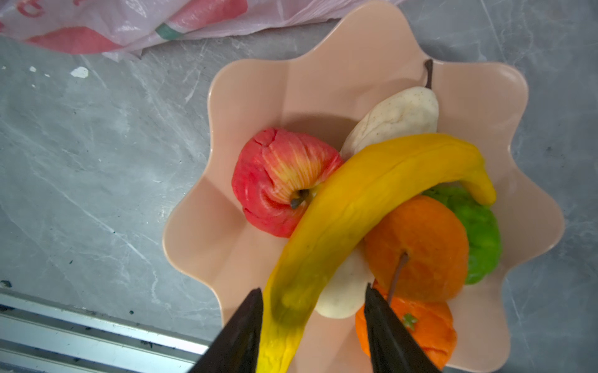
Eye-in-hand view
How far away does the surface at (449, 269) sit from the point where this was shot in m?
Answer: 0.102 m.
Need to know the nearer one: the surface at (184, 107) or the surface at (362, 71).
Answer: The surface at (362, 71).
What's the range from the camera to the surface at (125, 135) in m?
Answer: 0.180 m.
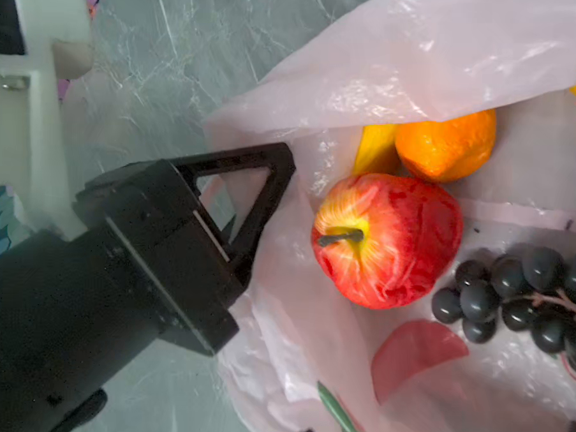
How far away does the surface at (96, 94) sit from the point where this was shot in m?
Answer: 0.478 m.
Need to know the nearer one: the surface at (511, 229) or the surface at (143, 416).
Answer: The surface at (511, 229).
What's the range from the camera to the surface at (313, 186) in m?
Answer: 0.224 m.
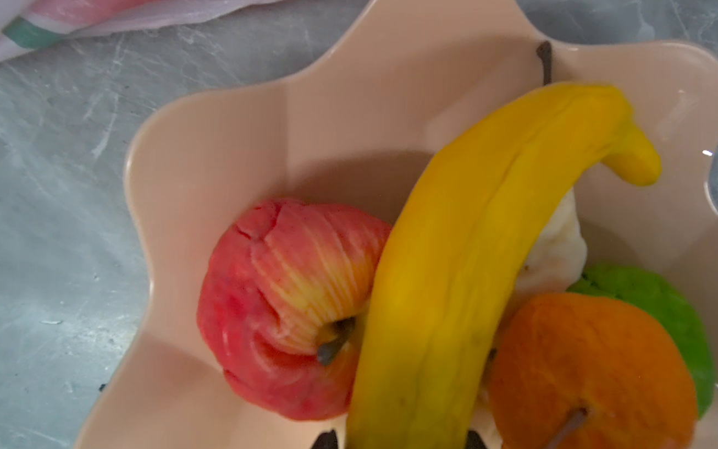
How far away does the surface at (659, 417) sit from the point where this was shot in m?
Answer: 0.086 m.
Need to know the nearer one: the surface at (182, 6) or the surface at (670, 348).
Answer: The surface at (670, 348).
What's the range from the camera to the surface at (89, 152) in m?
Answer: 0.172 m.
